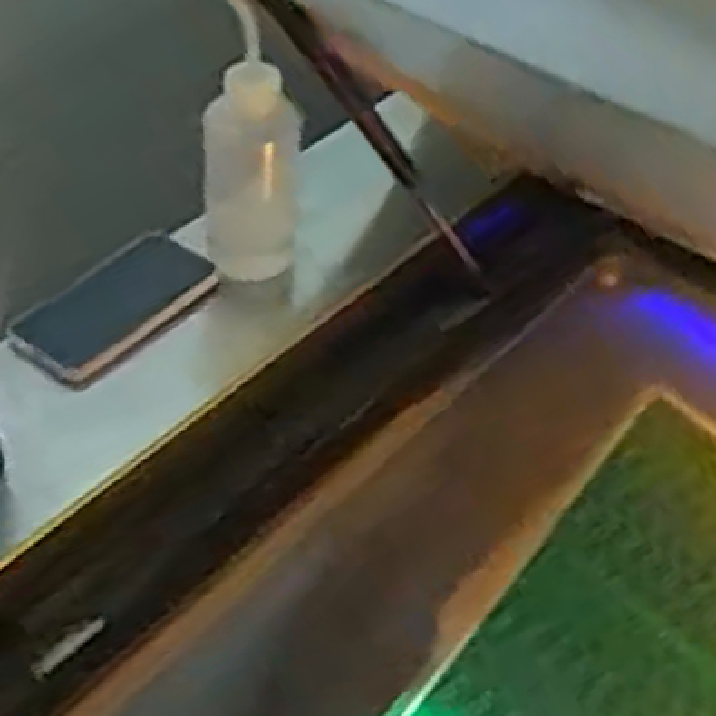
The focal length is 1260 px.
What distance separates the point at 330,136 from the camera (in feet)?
3.630

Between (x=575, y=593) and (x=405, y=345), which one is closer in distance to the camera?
(x=575, y=593)

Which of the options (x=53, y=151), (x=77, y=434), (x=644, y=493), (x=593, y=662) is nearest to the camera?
(x=593, y=662)

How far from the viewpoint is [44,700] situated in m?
0.759

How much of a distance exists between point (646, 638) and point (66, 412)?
0.419 metres

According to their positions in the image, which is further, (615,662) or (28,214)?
(28,214)

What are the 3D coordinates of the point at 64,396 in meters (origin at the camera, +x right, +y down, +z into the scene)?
(-0.206, 0.027, 0.883)

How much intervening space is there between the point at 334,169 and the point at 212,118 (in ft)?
0.780

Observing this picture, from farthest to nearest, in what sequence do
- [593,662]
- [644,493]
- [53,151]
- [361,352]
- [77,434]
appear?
1. [53,151]
2. [361,352]
3. [77,434]
4. [644,493]
5. [593,662]

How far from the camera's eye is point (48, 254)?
1.499 m

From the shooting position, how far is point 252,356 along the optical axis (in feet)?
3.085

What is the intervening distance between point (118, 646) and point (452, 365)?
325 mm

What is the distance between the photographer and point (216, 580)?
0.814 meters

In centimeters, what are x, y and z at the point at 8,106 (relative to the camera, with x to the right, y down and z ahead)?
(-34.6, -24.9, 125.0)

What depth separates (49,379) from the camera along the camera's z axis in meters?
0.885

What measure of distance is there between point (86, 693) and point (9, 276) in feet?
2.751

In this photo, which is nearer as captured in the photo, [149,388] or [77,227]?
[149,388]

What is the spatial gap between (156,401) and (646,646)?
37.5 cm

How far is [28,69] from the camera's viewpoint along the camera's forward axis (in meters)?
1.213

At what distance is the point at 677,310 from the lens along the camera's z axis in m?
1.051

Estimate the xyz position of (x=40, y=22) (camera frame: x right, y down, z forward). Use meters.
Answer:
(-0.283, -0.298, 1.128)

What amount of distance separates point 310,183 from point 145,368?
0.980ft

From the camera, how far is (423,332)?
0.987m
